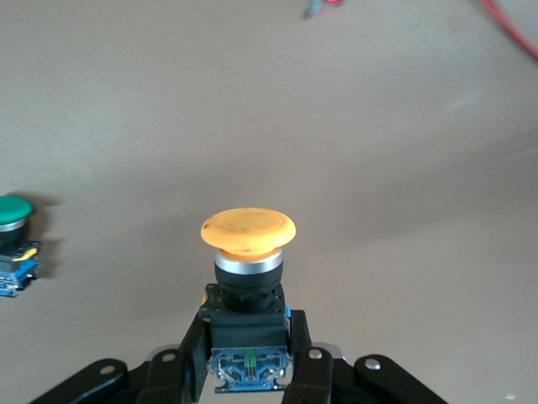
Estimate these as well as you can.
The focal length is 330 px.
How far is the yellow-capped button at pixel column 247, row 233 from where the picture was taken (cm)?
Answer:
12.6 cm
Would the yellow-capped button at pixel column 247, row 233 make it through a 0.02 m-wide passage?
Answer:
No
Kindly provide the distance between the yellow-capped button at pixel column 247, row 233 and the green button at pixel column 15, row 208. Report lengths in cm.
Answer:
23.3 cm
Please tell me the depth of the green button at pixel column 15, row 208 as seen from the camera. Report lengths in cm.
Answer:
25.5 cm
